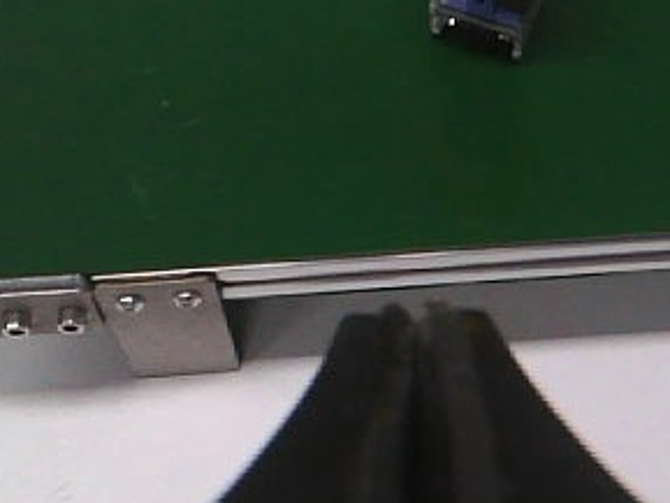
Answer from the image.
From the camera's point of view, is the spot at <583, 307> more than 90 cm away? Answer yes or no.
no
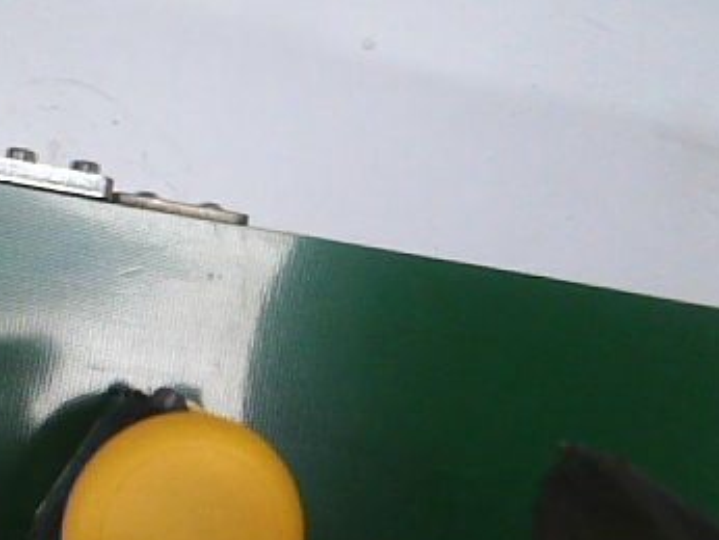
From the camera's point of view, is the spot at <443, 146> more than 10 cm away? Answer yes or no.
yes
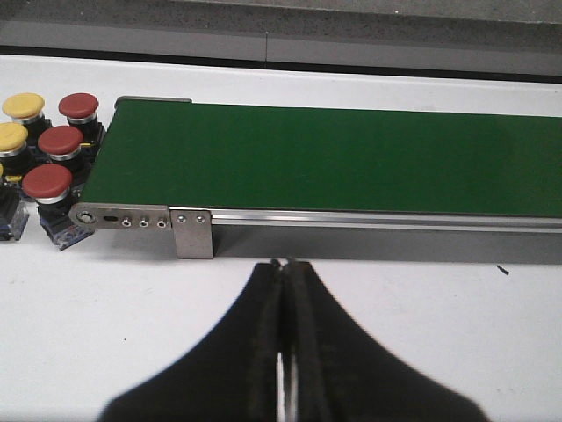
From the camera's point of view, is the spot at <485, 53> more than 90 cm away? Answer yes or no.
no
